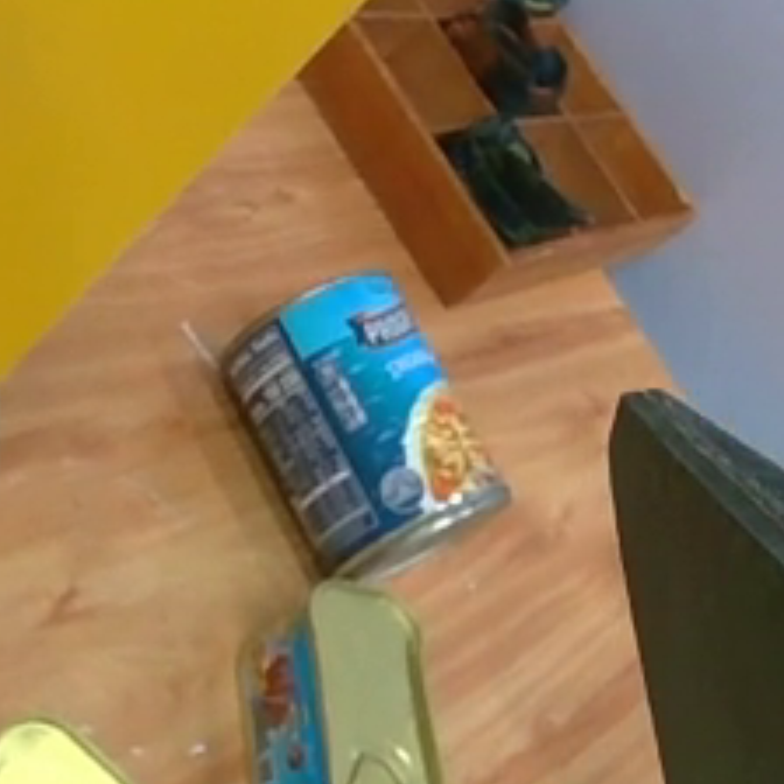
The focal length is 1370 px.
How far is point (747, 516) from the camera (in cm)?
10.3
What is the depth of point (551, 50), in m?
0.89
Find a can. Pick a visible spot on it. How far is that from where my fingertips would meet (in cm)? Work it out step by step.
Where the fingertips would meet: at (294, 403), depth: about 14.9 cm
Can: at (337, 379), depth: about 56.0 cm
Forward = object depth - fingertip depth = 56.0 - 14.9 = 41.1 cm
Right of the fingertips: about 1.6 cm
Down from the fingertips: about 4.1 cm
Total distance = sqrt(forward^2 + right^2 + down^2) = sqrt(41.1^2 + 1.6^2 + 4.1^2) = 41.3 cm
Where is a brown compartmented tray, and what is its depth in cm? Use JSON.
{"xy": [393, 82], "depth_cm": 77.9}
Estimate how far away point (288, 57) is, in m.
0.32
